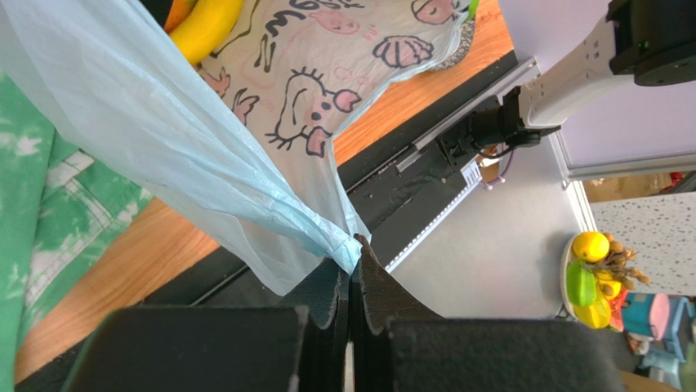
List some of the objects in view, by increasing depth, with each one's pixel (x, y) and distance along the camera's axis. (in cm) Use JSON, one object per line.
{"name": "green tie-dye cloth", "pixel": [61, 207], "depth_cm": 27.9}
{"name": "green fruit", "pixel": [582, 288], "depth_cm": 74.1}
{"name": "yellow lemon", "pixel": [589, 247], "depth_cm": 76.2}
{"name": "yellow lemon", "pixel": [610, 288], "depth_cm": 76.6}
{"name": "fruit bowl", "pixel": [568, 256], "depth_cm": 78.3}

